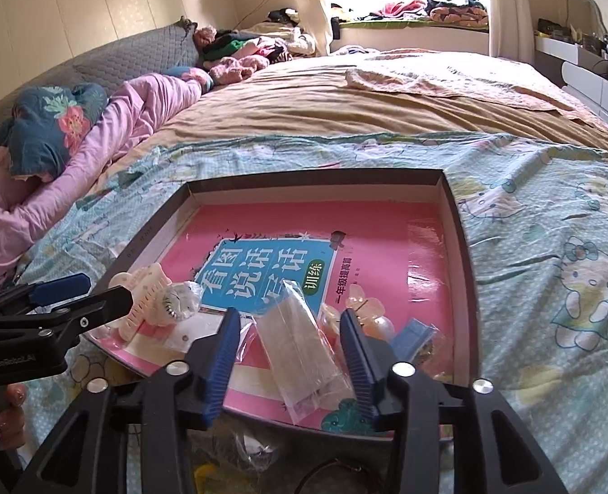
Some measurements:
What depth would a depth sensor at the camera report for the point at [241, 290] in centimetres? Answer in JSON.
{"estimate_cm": 22.2}
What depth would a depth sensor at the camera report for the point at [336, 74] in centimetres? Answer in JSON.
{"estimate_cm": 87.0}
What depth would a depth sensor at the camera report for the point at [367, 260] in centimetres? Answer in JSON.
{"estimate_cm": 22.0}
